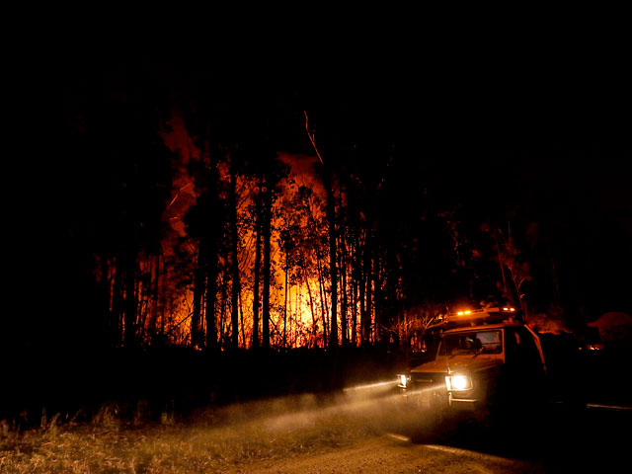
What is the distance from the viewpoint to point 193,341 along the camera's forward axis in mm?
14078

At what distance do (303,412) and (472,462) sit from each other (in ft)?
15.6

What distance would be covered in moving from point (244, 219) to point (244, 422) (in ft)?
24.4

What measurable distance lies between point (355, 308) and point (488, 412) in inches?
399

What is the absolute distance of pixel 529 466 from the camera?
510cm

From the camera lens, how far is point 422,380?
24.5 ft

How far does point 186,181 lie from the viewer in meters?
16.6

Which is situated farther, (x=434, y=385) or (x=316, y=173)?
(x=316, y=173)

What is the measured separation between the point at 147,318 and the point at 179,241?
7545 millimetres

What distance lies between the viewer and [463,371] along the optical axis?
21.2 ft

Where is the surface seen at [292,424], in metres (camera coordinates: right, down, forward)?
(-0.45, 3.64, 8.41)

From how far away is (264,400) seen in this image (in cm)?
998

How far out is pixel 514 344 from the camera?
706 cm

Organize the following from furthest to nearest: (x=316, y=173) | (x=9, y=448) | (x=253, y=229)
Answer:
(x=316, y=173) → (x=253, y=229) → (x=9, y=448)

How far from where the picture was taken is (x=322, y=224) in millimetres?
16641

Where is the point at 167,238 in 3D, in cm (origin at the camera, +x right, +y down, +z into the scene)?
(-653, 7, 1898)

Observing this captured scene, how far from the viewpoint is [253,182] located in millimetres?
14641

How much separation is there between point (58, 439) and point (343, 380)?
27.5 feet

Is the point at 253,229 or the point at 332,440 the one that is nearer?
the point at 332,440

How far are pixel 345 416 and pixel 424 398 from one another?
245cm

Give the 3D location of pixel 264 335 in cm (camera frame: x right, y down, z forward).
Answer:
(-177, 336, 1479)

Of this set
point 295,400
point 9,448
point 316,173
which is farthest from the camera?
point 316,173
